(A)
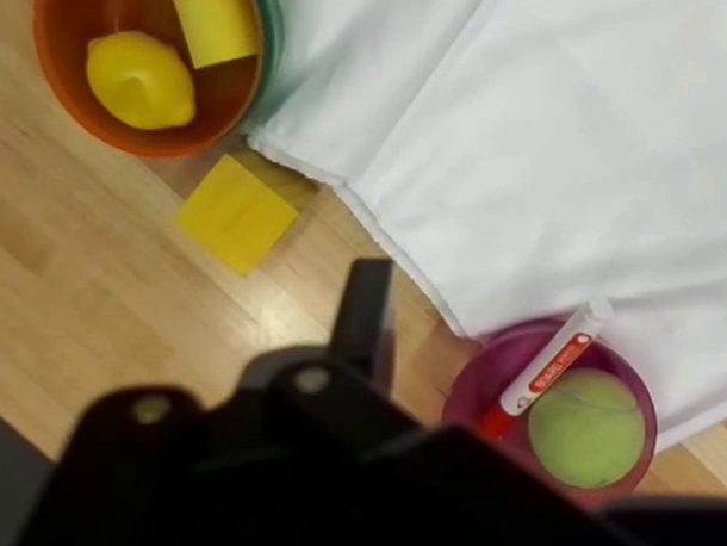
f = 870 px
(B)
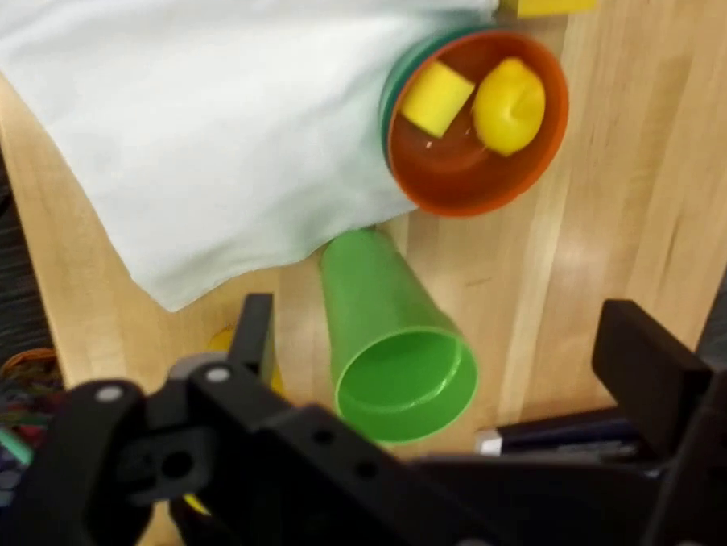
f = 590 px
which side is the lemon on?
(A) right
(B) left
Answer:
A
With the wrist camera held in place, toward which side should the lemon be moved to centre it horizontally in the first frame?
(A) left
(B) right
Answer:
B
